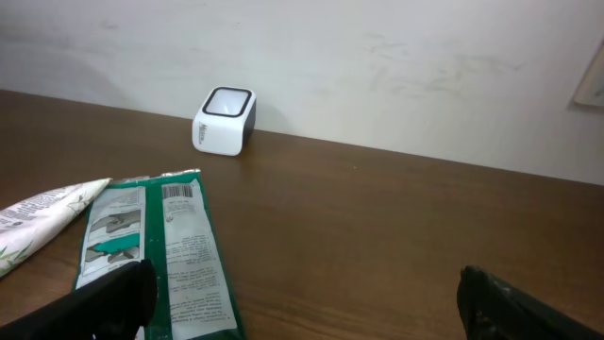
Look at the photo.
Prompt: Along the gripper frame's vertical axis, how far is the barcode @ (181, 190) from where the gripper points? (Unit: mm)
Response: The gripper should go 130 mm down.

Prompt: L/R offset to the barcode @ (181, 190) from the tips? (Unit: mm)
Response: That's 164 mm left.

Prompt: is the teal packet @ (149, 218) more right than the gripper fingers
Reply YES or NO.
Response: NO.

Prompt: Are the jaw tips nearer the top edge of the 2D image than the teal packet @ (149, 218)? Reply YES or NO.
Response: NO.

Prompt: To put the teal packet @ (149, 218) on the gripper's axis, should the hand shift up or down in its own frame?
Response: Move the gripper down.

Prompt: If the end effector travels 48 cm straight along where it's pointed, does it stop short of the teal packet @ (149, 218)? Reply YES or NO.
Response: NO.

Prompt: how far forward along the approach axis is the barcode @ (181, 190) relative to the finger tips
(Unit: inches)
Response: 11.8 in along the approach axis.

